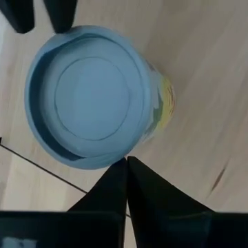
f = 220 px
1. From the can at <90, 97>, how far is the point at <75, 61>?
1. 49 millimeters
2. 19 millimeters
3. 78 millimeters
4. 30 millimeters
2.
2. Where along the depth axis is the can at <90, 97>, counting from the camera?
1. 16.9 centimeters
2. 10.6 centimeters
2.
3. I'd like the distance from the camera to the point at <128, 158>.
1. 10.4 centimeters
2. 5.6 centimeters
1.
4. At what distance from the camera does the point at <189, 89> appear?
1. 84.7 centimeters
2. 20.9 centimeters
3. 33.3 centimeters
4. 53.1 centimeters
2.
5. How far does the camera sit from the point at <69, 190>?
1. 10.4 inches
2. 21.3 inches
1.
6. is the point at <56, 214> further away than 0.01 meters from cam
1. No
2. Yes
2.
